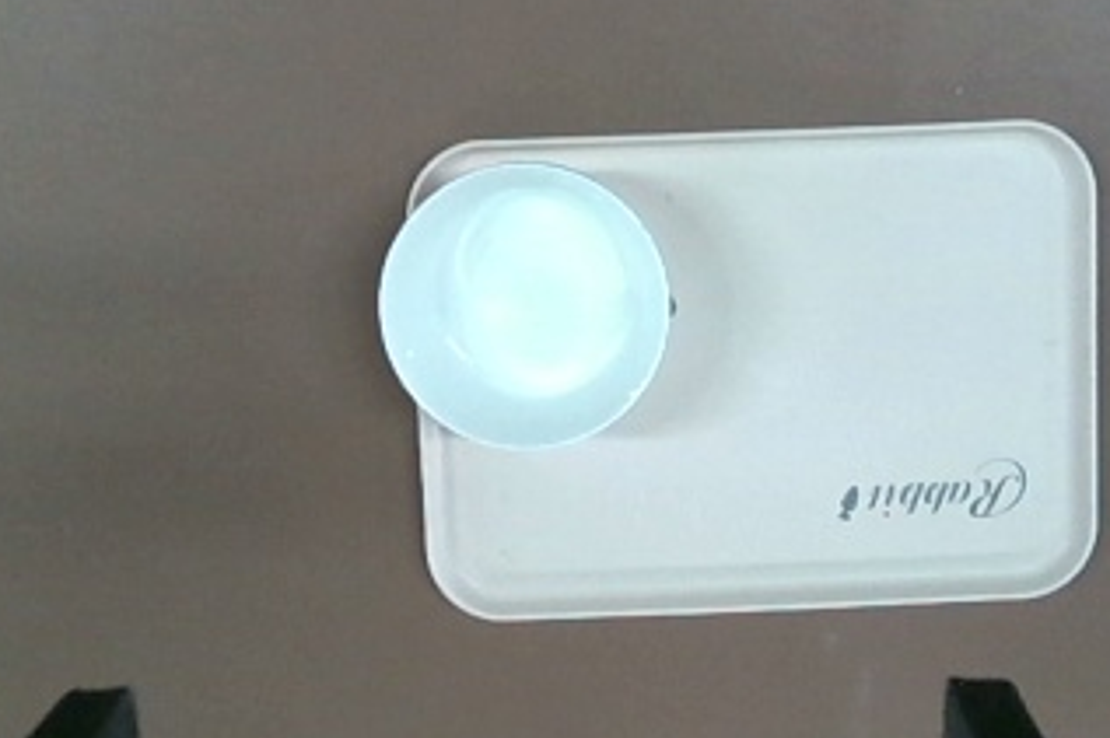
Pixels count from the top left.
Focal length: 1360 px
I'd like to know the width of the white bowl @ [526, 288]. Use centimetres.

Somewhere near 12.0 centimeters.

